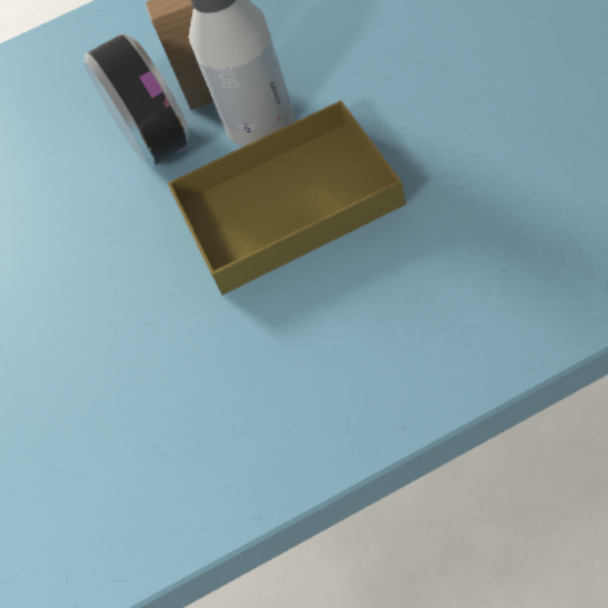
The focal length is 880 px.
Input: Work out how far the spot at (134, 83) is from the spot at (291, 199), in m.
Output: approx. 0.122 metres
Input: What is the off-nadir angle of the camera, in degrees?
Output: approx. 36 degrees
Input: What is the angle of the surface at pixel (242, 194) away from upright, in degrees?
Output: approx. 90 degrees
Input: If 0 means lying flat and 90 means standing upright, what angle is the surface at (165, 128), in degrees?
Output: approx. 86 degrees
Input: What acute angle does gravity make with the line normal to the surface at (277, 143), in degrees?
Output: approx. 89 degrees
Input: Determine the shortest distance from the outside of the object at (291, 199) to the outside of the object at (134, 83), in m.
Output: approx. 0.022 metres
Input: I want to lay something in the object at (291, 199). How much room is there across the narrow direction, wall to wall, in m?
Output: approx. 0.084 metres
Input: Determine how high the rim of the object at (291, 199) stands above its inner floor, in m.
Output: approx. 0.020 metres
